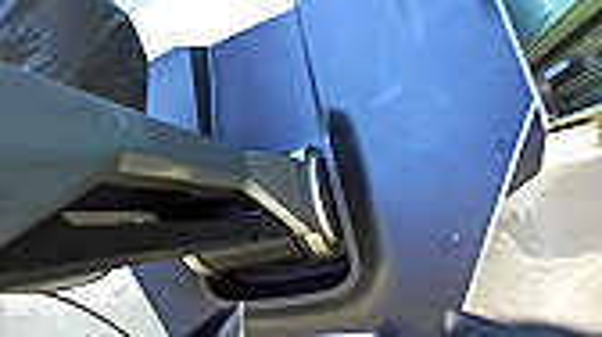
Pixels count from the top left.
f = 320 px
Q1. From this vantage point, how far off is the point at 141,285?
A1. 490 mm.

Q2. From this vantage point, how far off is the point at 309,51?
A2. 443 mm.

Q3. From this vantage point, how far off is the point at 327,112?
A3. 415 mm.

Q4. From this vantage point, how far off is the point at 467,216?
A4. 348 mm.

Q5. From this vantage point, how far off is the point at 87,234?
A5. 137 mm.

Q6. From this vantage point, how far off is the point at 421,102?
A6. 382 mm.

